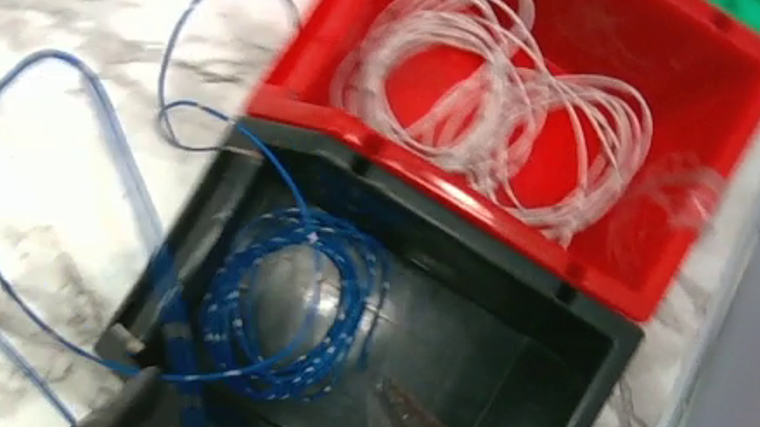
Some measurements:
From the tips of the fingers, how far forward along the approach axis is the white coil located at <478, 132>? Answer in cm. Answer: 18.8 cm
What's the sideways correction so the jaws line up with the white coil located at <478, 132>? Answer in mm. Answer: right: 92 mm
